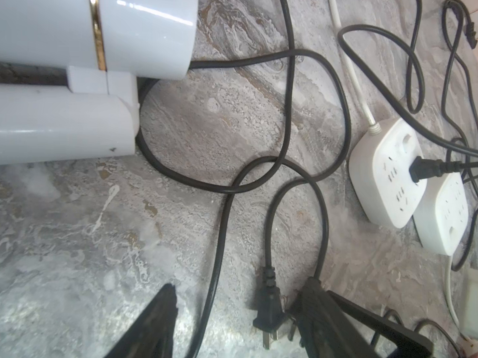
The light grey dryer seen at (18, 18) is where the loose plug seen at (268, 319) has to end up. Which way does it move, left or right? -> Left
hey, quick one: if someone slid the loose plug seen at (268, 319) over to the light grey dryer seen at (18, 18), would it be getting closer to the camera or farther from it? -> Closer
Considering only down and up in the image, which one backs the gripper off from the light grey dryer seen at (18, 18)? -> Down
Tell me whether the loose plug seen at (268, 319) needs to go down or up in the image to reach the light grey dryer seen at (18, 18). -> Up
